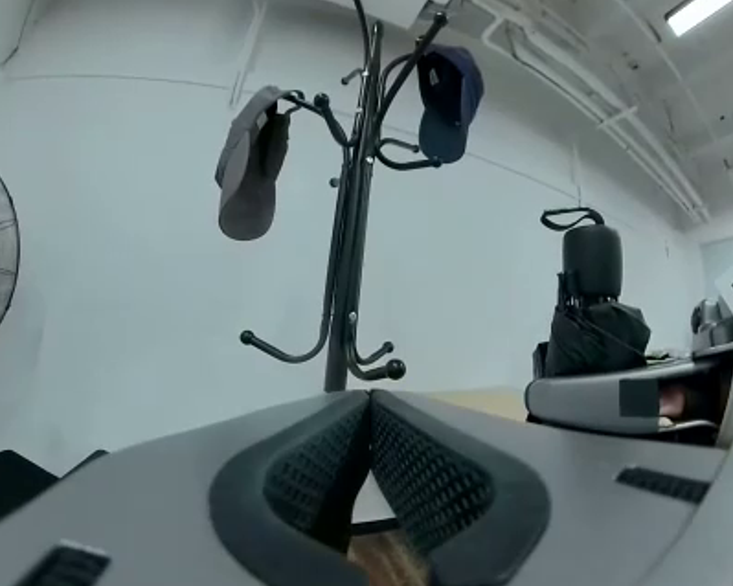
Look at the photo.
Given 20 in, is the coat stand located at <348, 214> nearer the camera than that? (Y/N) Y
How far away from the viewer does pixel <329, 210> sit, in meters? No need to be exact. 1.28 m
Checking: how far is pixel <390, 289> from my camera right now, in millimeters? 1359 mm
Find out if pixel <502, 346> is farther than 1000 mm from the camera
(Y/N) Y
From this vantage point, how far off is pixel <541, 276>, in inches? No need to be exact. 69 in
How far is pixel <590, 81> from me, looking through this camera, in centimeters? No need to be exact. 139 cm
